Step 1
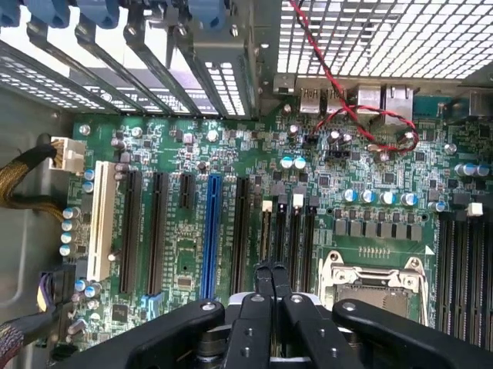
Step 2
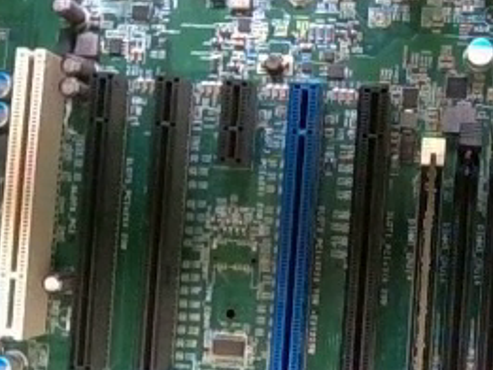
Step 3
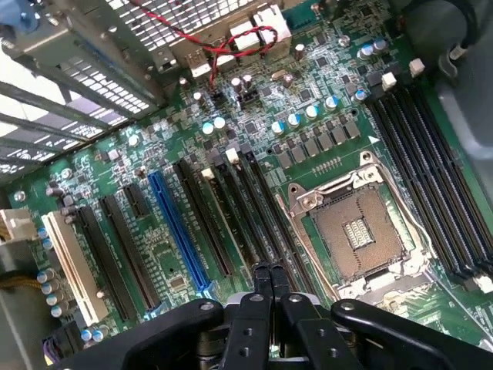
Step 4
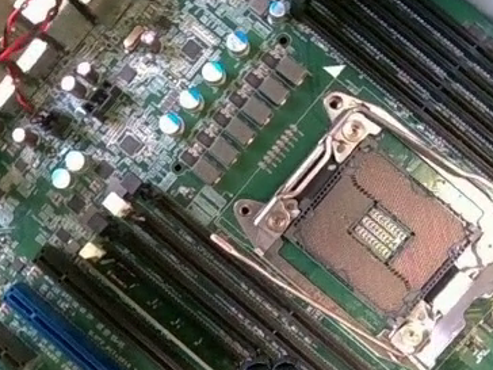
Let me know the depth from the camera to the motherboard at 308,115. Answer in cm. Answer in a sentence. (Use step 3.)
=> Measured from the camera, the motherboard at 308,115 is 21.0 centimetres away.
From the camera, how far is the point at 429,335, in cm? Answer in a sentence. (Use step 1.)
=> The point at 429,335 appears at a camera distance of 8.4 centimetres.
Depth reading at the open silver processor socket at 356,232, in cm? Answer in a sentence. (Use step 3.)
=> Looking through the camera, the open silver processor socket at 356,232 is about 21.4 centimetres away.
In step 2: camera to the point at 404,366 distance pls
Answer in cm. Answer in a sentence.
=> The point at 404,366 lies at roughly 21.4 centimetres from the camera.
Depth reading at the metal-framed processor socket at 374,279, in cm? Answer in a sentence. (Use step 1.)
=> In camera coordinates, the metal-framed processor socket at 374,279 has a depth of 21.2 centimetres.
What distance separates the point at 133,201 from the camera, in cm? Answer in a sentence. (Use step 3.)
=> The z-distance from the camera to the point at 133,201 is 21.6 centimetres.
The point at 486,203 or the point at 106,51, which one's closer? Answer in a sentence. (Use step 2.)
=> For the point at 106,51 versus the point at 486,203, closer to the camera is the point at 486,203.
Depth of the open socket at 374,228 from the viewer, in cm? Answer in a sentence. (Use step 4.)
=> Looking through the camera, the open socket at 374,228 is about 21.3 centimetres away.
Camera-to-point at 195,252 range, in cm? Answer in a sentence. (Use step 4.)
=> Relative to the camera, the point at 195,252 sits at a depth of 21.5 centimetres.
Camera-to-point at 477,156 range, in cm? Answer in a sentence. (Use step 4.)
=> Seen from the camera, the point at 477,156 lies at a depth of 20.9 centimetres.
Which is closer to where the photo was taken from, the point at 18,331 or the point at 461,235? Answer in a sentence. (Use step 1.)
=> For the point at 18,331 versus the point at 461,235, closer to the camera is the point at 18,331.
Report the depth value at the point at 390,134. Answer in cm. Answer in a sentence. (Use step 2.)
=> The point at 390,134 lies at roughly 21.8 centimetres from the camera.
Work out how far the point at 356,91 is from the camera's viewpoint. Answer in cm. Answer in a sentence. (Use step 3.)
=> The camera's distance to the point at 356,91 comes out to 20.8 centimetres.
